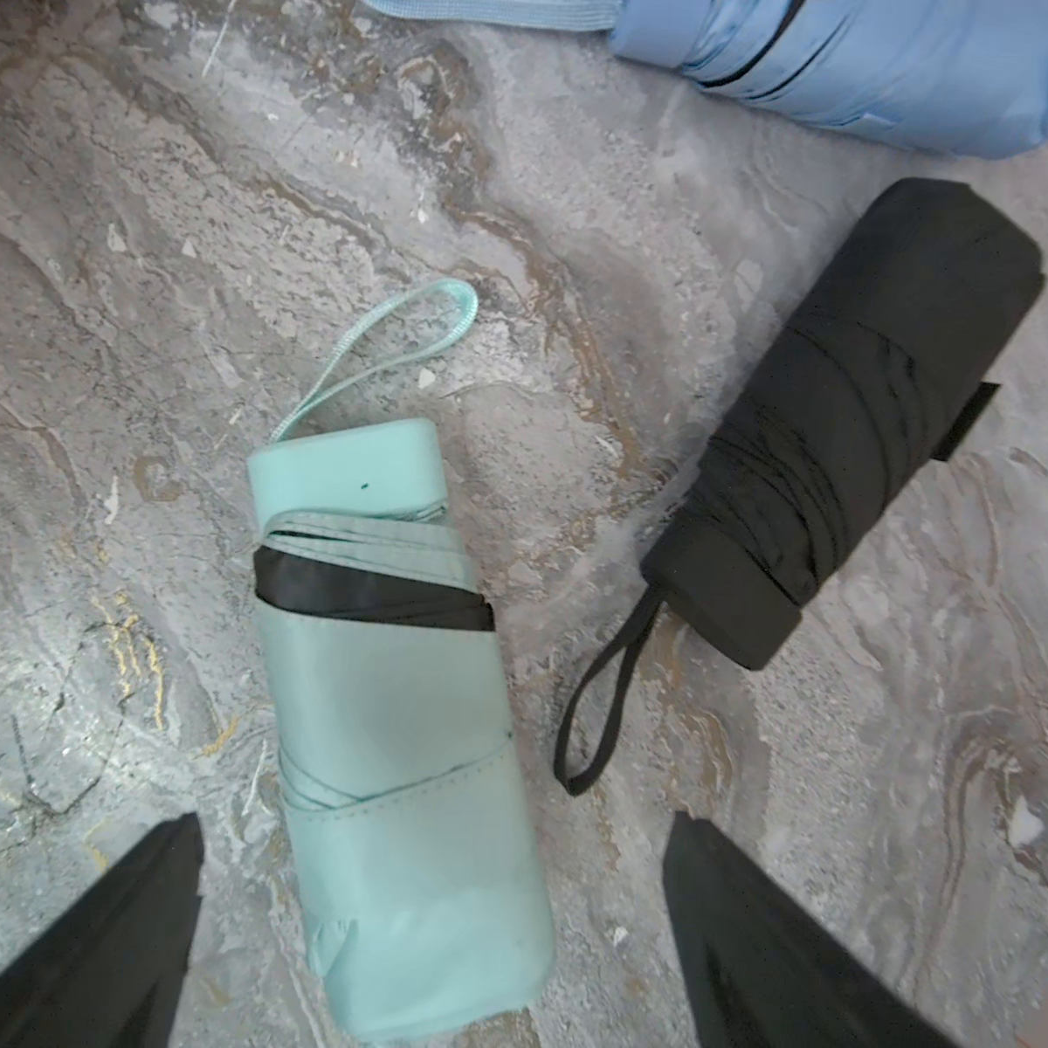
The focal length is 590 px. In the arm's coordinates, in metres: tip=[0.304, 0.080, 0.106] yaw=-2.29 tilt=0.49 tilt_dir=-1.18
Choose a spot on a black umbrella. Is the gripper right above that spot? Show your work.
Black umbrella: at (849, 437)
Where the gripper would land: (389, 715)
Error right in the picture ≈ 0.146 m
Error up in the picture ≈ 0.072 m
Picture right, in the arm's axes = (cos(yaw), sin(yaw)) = (cos(-2.29), sin(-2.29)) = (-0.659, -0.752)
Picture up, in the arm's axes = (-sin(yaw), cos(yaw)) = (0.752, -0.659)
Move = error right * picture right + error up * picture up = 0.146 * (-0.659, -0.752) + 0.072 * (0.752, -0.659) = (-0.042, -0.157) m
New position = tip + move = (0.304, 0.080) + (-0.042, -0.157) = (0.262, -0.077) m
Length of the move = sqrt((-0.042)^2 + (-0.157)^2) = 0.163 m
Lined up (within 0.02 m)? 0.163 >= 0.02, so no
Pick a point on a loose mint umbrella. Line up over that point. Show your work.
Loose mint umbrella: at (404, 769)
Where the gripper would land: (389, 715)
Error right in the picture ≈ 0.005 m
Error up in the picture ≈ -0.014 m
Picture right, in the arm's axes = (cos(yaw), sin(yaw)) = (cos(-2.29), sin(-2.29)) = (-0.659, -0.752)
Picture up, in the arm's axes = (-sin(yaw), cos(yaw)) = (0.752, -0.659)
Move = error right * picture right + error up * picture up = 0.005 * (-0.659, -0.752) + (-0.014) * (0.752, -0.659) = (-0.014, 0.005) m
New position = tip + move = (0.304, 0.080) + (-0.014, 0.005) = (0.290, 0.085) m
Length of the move = sqrt((-0.014)^2 + 0.005^2) = 0.015 m
Lined up before moving (within 0.02 m)? 0.015 < 0.02, so yes
